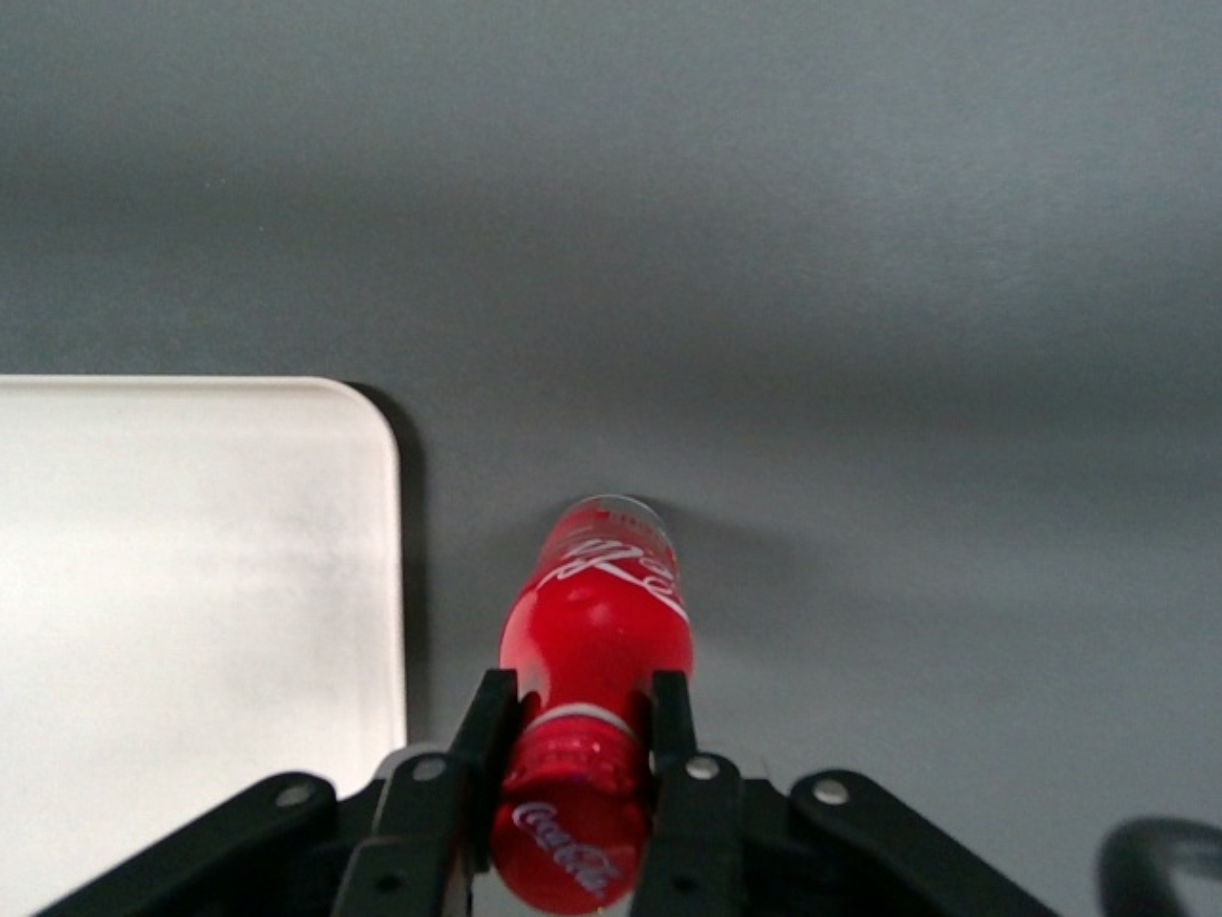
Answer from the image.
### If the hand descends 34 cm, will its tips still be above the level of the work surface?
no

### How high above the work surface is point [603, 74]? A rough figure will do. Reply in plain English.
It's 0 cm up.

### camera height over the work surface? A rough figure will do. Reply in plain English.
The camera is at 30 cm.

